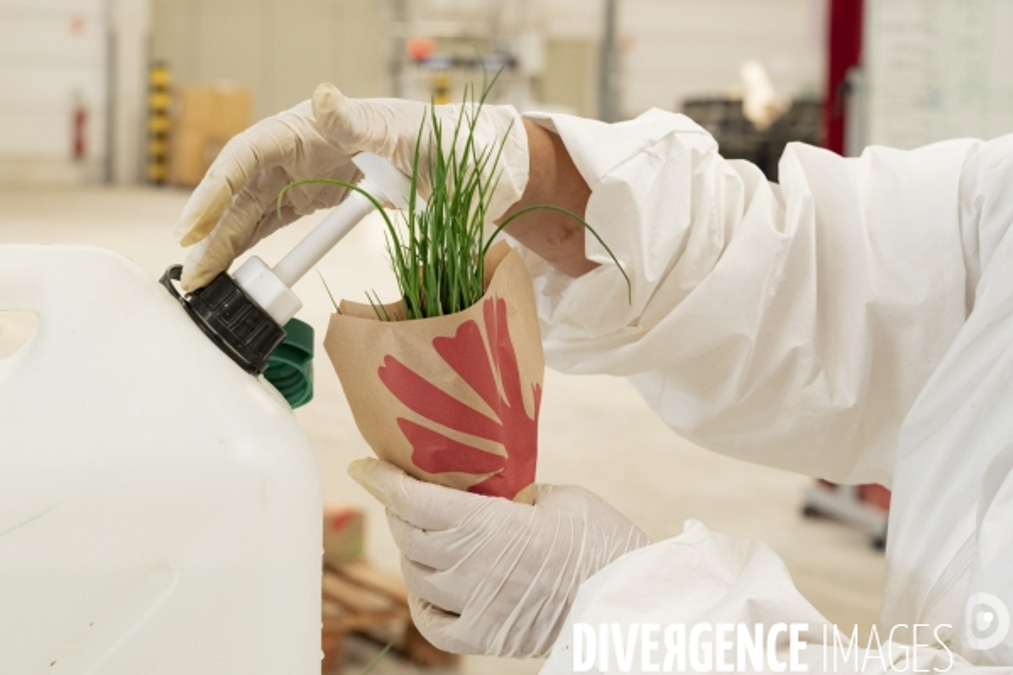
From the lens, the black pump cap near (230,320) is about 89.7 centimeters away.
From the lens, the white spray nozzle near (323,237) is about 93.5 centimeters away.
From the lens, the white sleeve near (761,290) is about 112.1 centimeters away.
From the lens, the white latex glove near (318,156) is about 102.6 centimeters away.
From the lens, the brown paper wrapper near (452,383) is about 94.1 centimeters away.
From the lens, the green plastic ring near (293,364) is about 97.1 centimeters away.
